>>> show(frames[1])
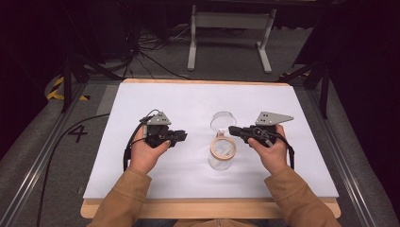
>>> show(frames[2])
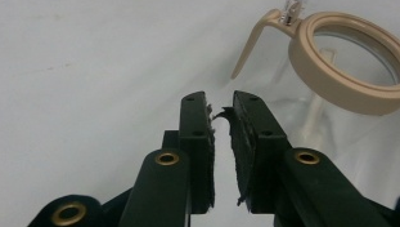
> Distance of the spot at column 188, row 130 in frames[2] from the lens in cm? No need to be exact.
9
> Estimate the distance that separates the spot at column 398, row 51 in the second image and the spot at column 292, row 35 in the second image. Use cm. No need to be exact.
7
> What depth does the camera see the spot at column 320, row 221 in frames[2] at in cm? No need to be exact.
5
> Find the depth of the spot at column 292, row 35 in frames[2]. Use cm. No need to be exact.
18
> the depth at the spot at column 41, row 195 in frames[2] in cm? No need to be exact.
18
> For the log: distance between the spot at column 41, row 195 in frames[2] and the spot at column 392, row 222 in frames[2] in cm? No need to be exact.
19
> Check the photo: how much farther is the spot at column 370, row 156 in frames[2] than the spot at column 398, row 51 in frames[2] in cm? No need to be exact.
6
